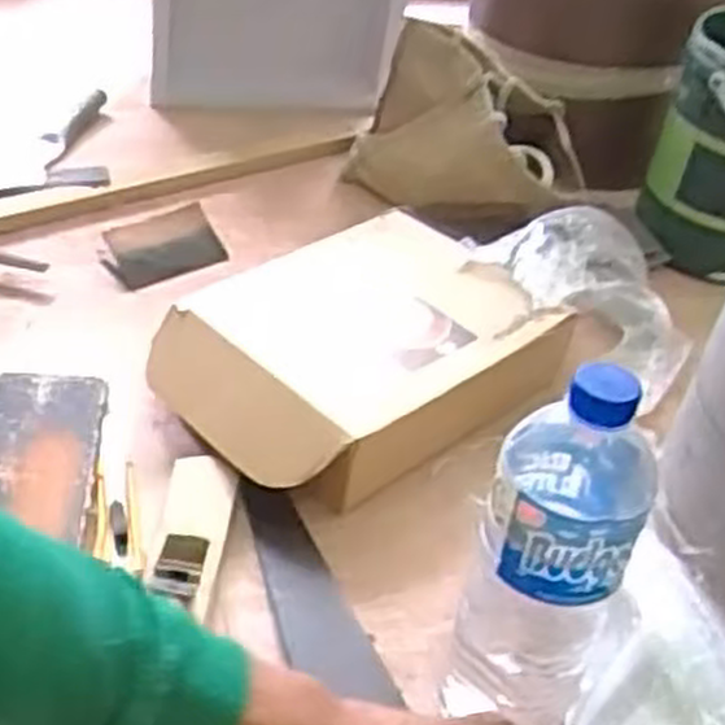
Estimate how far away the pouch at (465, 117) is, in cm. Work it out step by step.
Edge pixels: (378, 102), (583, 189)
Real size: about 22.0 cm
Apparent size = sqrt((583 - 378)^2 + (189 - 102)^2) = 223 px
Focal length: about 1040 px
Depth = focal length * real size / apparent size = 1040 * 22.0 / 223 = 102.6 cm
